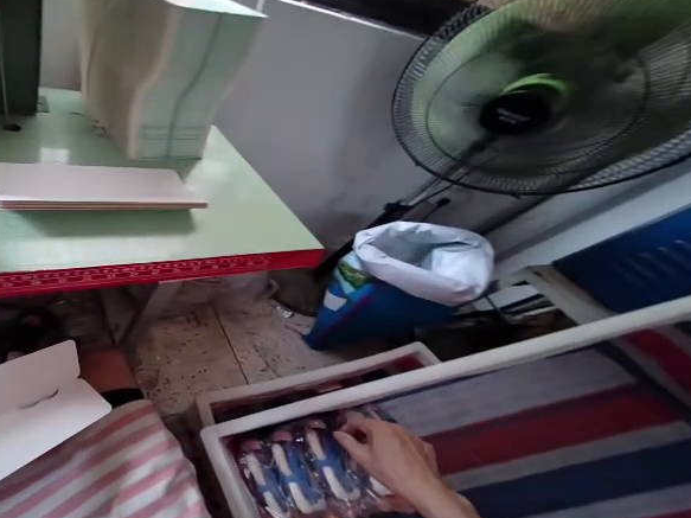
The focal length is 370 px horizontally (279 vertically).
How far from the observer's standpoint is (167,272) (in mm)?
383

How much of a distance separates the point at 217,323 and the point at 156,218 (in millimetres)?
918

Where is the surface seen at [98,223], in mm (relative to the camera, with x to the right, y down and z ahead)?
(-263, -56, 359)

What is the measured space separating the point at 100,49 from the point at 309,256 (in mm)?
462

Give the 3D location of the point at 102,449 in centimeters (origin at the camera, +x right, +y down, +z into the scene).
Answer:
(-27.7, 31.8, 38.3)

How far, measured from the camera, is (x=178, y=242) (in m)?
0.407

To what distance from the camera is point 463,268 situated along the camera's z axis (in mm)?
1276

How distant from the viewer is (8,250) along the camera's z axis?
0.266 meters

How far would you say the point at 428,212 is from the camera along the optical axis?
71.91 inches

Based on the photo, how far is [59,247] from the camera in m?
0.304

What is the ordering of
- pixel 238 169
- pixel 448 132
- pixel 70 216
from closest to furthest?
pixel 70 216
pixel 238 169
pixel 448 132

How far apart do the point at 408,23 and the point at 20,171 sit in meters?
1.057

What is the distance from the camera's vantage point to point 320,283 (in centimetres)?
146.2

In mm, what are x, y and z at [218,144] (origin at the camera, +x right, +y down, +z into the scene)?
(-207, -271, 639)

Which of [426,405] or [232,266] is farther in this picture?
[426,405]

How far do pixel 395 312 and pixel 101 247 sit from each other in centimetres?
116.0

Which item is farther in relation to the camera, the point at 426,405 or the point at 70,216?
the point at 426,405

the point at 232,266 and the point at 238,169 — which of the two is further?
the point at 238,169

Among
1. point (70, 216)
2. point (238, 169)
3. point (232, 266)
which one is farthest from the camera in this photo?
point (238, 169)

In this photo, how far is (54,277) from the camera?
0.948 ft

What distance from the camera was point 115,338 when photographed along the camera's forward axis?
890mm

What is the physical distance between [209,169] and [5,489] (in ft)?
2.026

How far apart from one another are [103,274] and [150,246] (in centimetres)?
7.3
